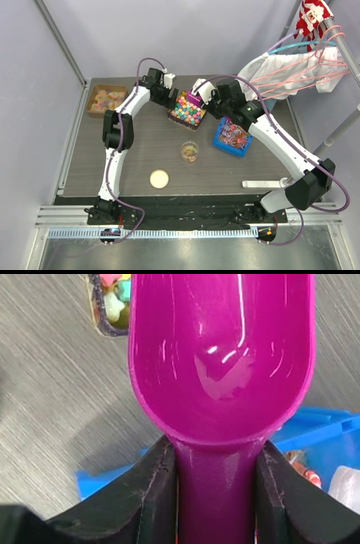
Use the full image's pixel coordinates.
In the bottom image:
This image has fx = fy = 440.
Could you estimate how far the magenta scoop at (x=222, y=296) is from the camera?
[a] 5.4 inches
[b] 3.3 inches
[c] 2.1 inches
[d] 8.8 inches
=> a
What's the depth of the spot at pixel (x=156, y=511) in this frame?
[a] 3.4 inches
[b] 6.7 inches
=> a
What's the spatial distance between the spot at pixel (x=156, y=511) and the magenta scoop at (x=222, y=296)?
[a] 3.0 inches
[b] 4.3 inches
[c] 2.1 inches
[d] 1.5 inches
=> a
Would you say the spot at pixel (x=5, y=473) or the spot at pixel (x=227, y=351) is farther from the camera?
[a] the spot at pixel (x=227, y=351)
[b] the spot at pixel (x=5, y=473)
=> b
